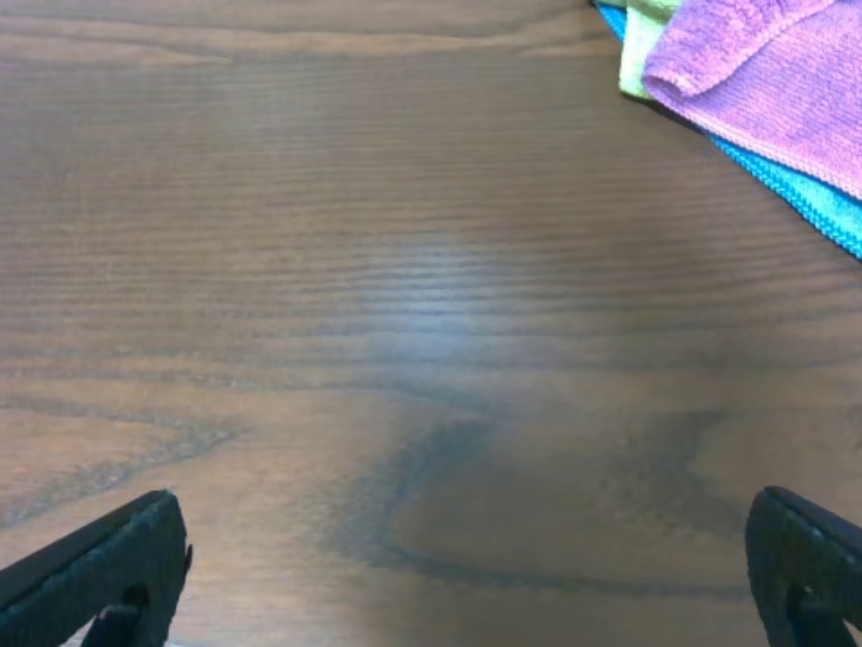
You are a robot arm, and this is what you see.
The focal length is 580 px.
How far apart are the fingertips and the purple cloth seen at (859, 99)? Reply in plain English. Straight-line range from the fingertips to the purple cloth seen at (859, 99): 0.226 meters.
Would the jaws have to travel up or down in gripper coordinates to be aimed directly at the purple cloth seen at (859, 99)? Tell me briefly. Shift up.
